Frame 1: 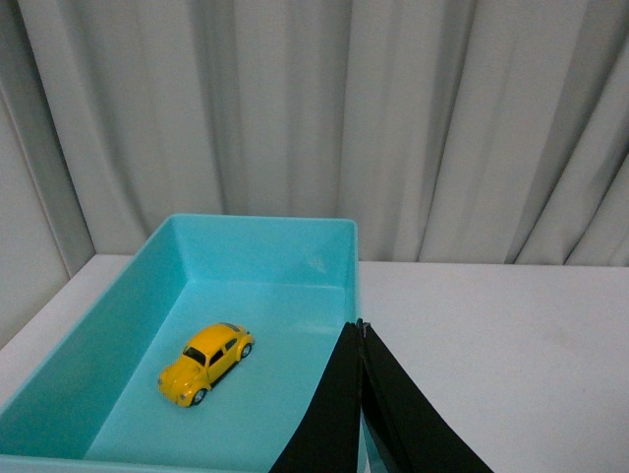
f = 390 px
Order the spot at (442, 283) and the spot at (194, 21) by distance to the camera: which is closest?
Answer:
The spot at (194, 21).
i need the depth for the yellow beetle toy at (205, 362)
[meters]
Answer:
About 0.371 m.
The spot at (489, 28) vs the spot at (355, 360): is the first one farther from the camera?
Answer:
Yep.
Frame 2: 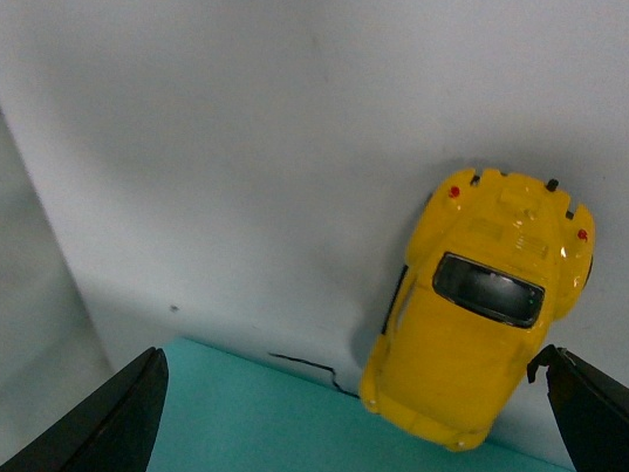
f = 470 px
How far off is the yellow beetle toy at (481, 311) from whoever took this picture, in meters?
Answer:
About 0.111 m.
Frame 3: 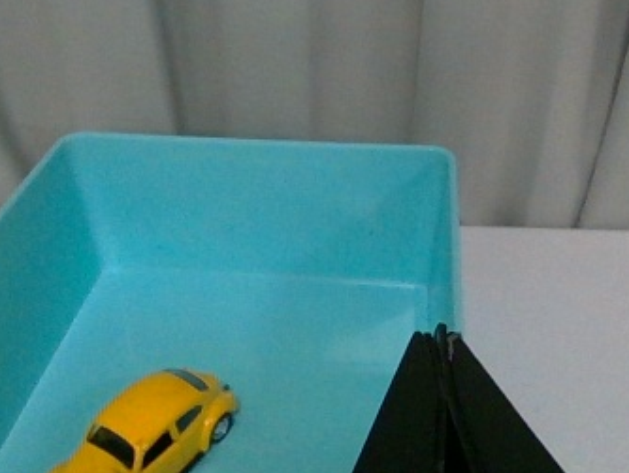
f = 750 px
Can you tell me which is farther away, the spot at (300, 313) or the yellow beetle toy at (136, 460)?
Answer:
The spot at (300, 313).
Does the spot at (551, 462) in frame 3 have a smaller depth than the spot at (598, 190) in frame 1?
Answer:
Yep.
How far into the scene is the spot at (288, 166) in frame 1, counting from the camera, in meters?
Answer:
About 0.503 m.
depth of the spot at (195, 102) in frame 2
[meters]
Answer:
About 0.165 m.
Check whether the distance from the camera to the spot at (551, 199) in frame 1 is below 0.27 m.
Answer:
Nope.
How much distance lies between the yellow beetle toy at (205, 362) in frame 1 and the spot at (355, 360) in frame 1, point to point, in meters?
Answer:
About 0.322 m.
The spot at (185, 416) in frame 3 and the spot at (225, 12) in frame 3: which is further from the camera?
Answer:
The spot at (225, 12) in frame 3.
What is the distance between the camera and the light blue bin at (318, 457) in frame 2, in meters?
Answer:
About 0.171 m.
